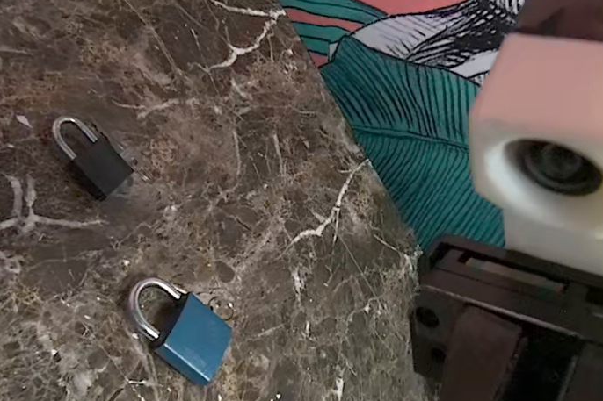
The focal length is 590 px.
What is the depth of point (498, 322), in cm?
15.8
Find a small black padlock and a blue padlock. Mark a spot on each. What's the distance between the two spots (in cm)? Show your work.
Small black padlock: at (98, 163), depth ~ 37.0 cm
Blue padlock: at (191, 347), depth ~ 37.3 cm
Offset in the image plane ~ 12.2 cm
Depth offset = 37.3 - 37.0 = 0.3 cm
Distance = sqrt(offset in the image plane**2 + depth offset**2) = sqrt(12.2**2 + 0.3**2) = 12.2 cm
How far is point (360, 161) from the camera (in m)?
0.665
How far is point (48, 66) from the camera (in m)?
0.378
